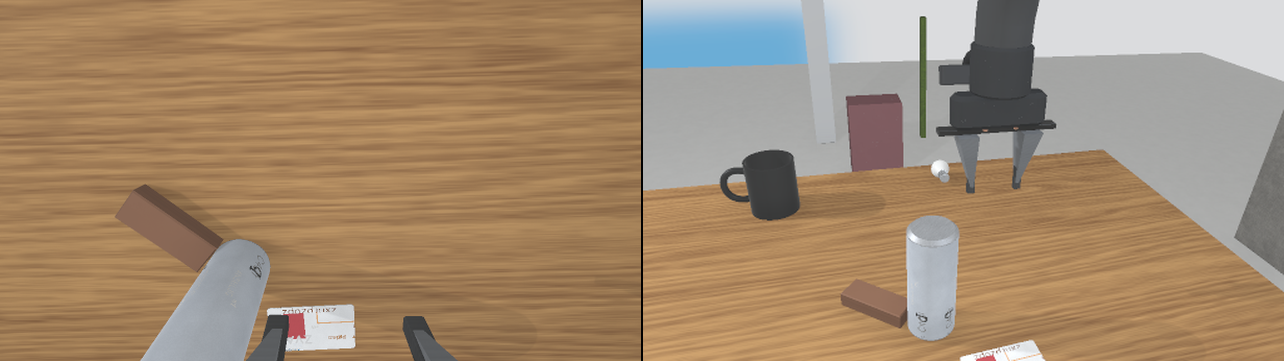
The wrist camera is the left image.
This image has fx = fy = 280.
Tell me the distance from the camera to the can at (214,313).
166 millimeters or so.
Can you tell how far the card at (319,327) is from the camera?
About 282 millimeters from the camera.
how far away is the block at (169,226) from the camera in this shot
231 millimeters, roughly.
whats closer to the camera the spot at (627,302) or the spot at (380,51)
The spot at (380,51) is nearer.
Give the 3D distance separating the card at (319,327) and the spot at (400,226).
Around 133 millimeters, point to point.
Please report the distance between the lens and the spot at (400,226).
That's 251 millimeters.
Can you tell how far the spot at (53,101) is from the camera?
Roughly 222 millimeters.
